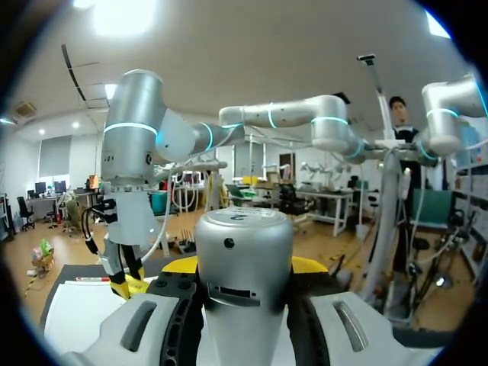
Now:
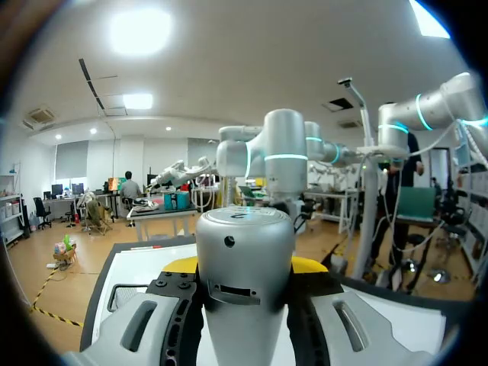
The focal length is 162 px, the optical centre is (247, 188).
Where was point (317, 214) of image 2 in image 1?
[309, 215]
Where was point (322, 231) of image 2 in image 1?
[315, 233]
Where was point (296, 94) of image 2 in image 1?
[291, 85]
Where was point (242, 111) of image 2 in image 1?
[231, 104]
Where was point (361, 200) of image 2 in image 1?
[356, 201]
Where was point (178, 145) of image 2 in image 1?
hidden
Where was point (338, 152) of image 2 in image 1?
[360, 145]
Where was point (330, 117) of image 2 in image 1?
hidden
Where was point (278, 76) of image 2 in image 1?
[273, 65]
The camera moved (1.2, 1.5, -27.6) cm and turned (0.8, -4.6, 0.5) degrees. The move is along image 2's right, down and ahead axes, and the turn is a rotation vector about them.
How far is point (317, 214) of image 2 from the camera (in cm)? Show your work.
Same point in image 1: (309, 215)
Lens distortion: too large to triangulate
Depth ≈ 365.1 cm
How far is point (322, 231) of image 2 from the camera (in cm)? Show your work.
Same point in image 1: (315, 233)
Lens distortion: too large to triangulate
Depth ≈ 283.8 cm
